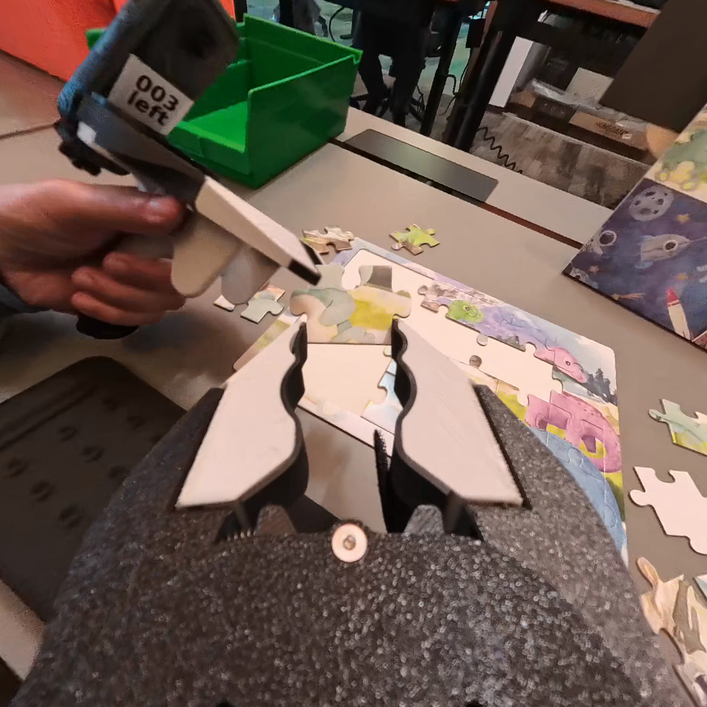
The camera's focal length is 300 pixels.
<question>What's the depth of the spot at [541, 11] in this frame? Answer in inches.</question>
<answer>43.4 inches</answer>
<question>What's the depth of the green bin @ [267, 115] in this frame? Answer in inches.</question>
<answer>13.0 inches</answer>
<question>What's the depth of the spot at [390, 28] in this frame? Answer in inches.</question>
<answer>68.7 inches</answer>
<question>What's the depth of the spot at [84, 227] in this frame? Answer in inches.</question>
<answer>6.2 inches</answer>
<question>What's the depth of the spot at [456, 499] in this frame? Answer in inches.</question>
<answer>2.5 inches</answer>
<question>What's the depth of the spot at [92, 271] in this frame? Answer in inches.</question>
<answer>6.9 inches</answer>
